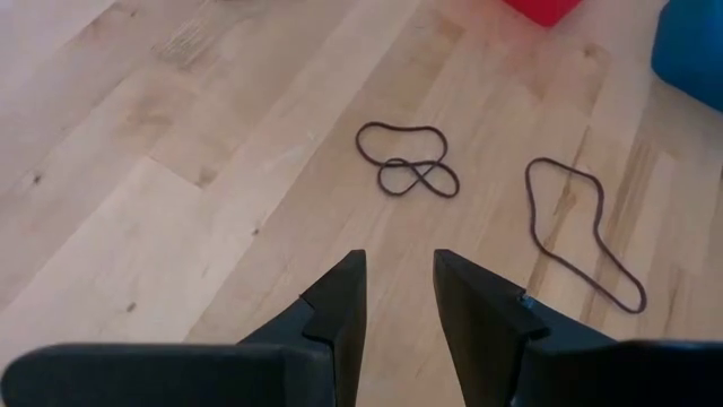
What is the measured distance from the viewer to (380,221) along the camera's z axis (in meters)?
0.27

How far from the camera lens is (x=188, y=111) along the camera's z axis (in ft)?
0.85

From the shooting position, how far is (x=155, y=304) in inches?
8.68

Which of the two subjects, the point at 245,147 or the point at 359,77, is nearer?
the point at 245,147

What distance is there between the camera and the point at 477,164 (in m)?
0.29

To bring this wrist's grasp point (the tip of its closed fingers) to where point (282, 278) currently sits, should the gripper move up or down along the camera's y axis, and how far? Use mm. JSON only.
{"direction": "down", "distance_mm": 28}

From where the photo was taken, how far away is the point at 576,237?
0.29m

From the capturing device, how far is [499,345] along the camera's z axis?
0.214 ft

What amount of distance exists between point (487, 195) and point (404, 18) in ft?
0.57

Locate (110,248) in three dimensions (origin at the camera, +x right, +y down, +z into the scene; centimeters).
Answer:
(-15.7, 2.5, 22.4)

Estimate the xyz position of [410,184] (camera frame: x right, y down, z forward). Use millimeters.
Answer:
(35, -17, 278)

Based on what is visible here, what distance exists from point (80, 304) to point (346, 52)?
10.00 inches

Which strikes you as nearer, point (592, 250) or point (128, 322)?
point (128, 322)

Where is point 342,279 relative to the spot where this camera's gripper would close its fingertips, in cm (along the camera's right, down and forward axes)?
(-1.5, -0.3, -2.7)

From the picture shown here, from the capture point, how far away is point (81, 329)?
0.21m

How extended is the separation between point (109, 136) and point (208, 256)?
0.11m

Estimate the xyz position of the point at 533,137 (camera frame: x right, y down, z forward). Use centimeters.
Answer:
(14.6, -6.0, 31.5)

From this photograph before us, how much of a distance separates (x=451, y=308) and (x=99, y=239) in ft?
0.75

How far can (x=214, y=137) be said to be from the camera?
0.845 ft

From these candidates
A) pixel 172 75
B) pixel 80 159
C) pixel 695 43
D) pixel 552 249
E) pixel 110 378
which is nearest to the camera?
pixel 110 378

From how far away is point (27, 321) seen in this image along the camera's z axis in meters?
0.20

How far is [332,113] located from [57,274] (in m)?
0.20

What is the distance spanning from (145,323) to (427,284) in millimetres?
181

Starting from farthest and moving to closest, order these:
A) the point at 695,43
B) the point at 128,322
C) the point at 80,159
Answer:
the point at 695,43, the point at 80,159, the point at 128,322

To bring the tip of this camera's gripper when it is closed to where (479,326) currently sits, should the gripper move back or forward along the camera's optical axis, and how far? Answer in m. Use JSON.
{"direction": "back", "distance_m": 0.036}

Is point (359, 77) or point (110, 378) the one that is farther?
point (359, 77)

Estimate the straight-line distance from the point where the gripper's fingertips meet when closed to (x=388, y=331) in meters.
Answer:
0.15
